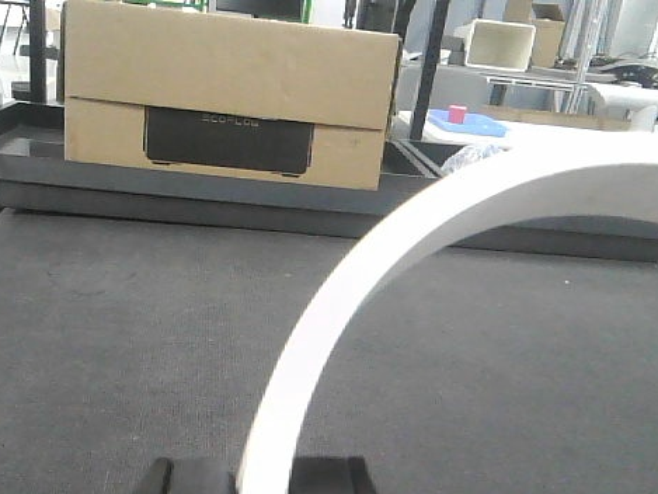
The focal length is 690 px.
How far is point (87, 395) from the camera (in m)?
0.596
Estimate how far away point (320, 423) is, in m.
0.590
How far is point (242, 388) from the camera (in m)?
0.630
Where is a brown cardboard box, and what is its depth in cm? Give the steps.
Pixel: (230, 87)
Endpoints: (64, 78), (389, 112)
Size in the image = sqrt((389 - 64)**2 + (112 - 78)**2) = 327 px
True size ~ 45.2 cm
Distance = focal length * true size / size in the image = 690 * 45.2 / 327 = 95.4 cm
